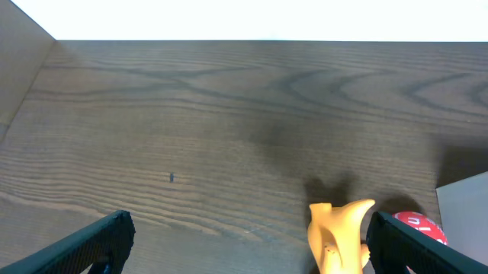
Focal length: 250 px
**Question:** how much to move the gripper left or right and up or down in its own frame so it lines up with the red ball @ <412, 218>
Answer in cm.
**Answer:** 18.7 cm right, 13.0 cm down.

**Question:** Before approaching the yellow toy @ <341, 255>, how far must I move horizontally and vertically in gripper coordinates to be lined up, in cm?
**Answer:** 10.2 cm right, 15.6 cm down.

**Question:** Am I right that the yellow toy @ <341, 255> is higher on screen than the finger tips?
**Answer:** No.

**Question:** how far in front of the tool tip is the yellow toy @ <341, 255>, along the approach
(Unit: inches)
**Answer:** 4.3 in.

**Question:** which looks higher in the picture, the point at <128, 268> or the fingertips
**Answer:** The fingertips.

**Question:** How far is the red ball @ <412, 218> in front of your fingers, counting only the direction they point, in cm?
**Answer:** 13.6 cm.

